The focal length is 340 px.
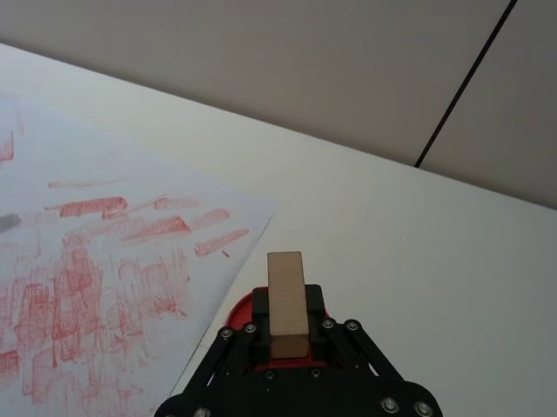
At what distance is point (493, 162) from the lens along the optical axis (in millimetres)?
310

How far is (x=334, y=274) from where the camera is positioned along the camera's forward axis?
23.8cm

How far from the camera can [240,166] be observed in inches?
11.51

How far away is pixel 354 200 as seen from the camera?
11.20 inches

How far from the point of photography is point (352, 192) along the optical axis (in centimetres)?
29.0

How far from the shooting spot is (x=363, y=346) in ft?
0.45

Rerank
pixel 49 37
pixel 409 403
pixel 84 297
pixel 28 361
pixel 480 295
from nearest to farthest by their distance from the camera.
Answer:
pixel 409 403 → pixel 28 361 → pixel 84 297 → pixel 480 295 → pixel 49 37

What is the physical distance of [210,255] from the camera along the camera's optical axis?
0.23 m

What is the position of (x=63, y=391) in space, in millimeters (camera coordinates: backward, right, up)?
(-174, -110, -94)

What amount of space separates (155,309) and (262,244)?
8.1 cm

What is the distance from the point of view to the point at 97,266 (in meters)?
0.21

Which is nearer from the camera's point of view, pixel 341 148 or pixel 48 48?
pixel 341 148

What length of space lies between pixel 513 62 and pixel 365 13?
0.384 feet

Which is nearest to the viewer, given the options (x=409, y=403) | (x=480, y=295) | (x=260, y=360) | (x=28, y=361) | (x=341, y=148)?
(x=409, y=403)

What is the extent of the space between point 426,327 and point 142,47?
1.198 feet

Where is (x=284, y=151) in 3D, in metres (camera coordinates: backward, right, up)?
(-0.315, 0.005, 0.052)

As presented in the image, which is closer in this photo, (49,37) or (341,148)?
(341,148)

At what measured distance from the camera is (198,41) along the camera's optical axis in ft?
1.07

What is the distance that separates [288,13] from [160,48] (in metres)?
0.14

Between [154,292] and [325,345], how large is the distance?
4.60 inches

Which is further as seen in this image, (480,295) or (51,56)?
(51,56)

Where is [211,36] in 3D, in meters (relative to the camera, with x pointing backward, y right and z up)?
(-0.319, -0.063, 0.162)

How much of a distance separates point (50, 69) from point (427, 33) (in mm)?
349
